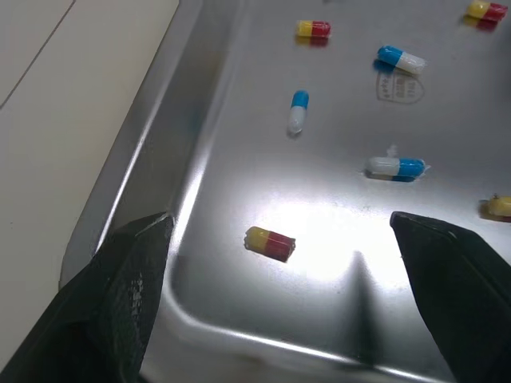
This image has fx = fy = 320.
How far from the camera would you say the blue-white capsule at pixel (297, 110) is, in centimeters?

Roughly 14.6 cm from the viewpoint.

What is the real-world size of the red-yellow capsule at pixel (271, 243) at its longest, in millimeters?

I'd put the red-yellow capsule at pixel (271, 243) at 19 mm.

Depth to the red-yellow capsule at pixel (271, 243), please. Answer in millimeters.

Close to 121 mm.

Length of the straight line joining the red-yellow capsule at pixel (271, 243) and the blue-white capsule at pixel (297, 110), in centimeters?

Looks like 6.4 cm.

